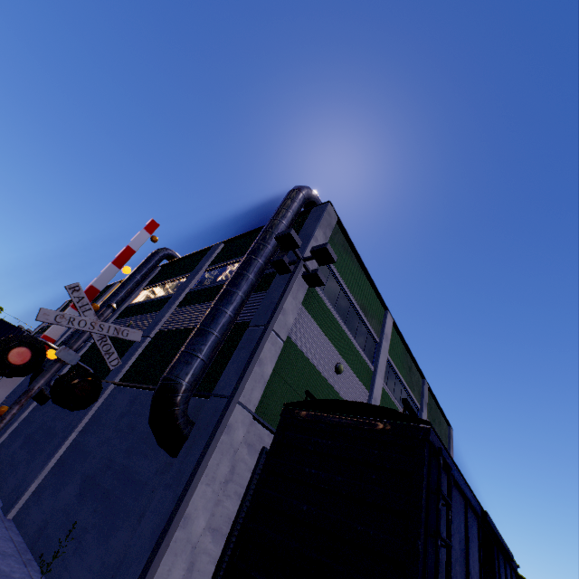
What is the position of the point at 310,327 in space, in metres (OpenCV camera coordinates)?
(0.84, 1.53, 11.49)

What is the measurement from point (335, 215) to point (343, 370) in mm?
7267

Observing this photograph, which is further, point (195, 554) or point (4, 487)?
point (4, 487)

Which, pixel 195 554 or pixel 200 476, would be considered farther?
pixel 195 554

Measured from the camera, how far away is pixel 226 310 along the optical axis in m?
9.26

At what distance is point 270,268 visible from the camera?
12.6 metres

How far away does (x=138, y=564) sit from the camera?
5.82 metres

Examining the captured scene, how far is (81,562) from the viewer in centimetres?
689

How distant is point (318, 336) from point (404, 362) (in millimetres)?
10592

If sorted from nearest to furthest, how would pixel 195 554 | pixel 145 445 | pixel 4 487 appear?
pixel 195 554, pixel 145 445, pixel 4 487

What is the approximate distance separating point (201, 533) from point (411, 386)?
16.9 meters

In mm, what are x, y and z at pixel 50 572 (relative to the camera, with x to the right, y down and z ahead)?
(-5883, 6950, 7117)

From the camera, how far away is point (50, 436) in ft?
41.5

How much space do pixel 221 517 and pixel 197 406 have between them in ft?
9.21

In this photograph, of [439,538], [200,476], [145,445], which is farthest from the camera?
[145,445]

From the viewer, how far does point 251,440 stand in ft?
27.5

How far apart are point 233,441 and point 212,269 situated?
1109 centimetres

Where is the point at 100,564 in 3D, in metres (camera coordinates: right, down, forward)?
(-4.28, 6.23, 6.57)

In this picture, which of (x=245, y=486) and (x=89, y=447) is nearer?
(x=245, y=486)

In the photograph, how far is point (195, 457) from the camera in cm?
700

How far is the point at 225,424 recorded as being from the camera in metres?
6.57

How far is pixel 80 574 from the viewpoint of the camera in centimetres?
668

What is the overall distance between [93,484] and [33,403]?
38.4ft
